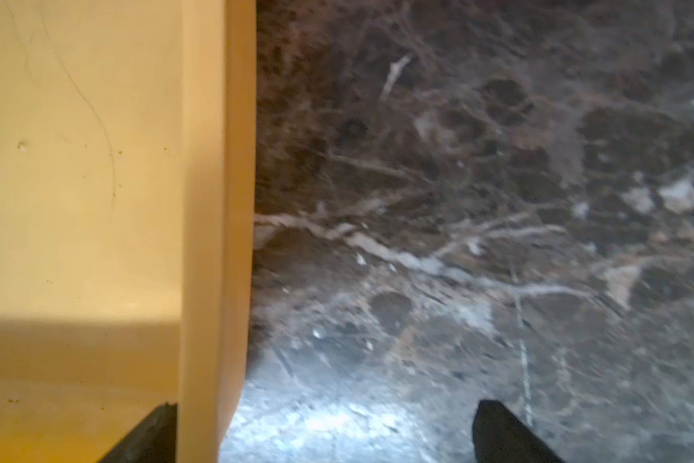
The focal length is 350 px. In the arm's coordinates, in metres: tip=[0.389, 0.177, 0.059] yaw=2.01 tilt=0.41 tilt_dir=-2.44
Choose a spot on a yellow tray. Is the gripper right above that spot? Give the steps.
Yellow tray: at (43, 43)
Spot straight below the gripper: (343, 348)
Offset right in the picture ≈ -0.120 m
Offset up in the picture ≈ 0.112 m
Picture right, in the arm's axes = (cos(yaw), sin(yaw)) = (cos(2.01), sin(2.01)) = (-0.425, 0.905)
Picture up, in the arm's axes = (-sin(yaw), cos(yaw)) = (-0.905, -0.425)
Move = offset right * picture right + offset up * picture up = -0.120 * (-0.425, 0.905) + 0.112 * (-0.905, -0.425) = (-0.050, -0.156) m
Goal = tip + move = (0.389, 0.177) + (-0.050, -0.156) = (0.339, 0.021) m
Length of the move = sqrt((-0.050)^2 + (-0.156)^2) = 0.164 m
Lined up (within 0.02 m)? 0.164 >= 0.02, so no
